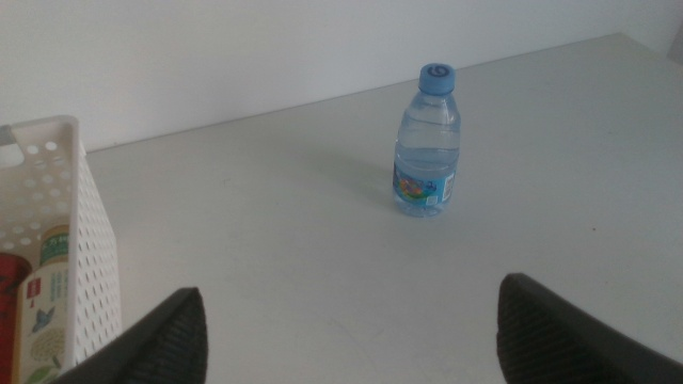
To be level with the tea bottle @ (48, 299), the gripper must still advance 8.9 inches.
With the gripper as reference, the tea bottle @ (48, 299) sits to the left.
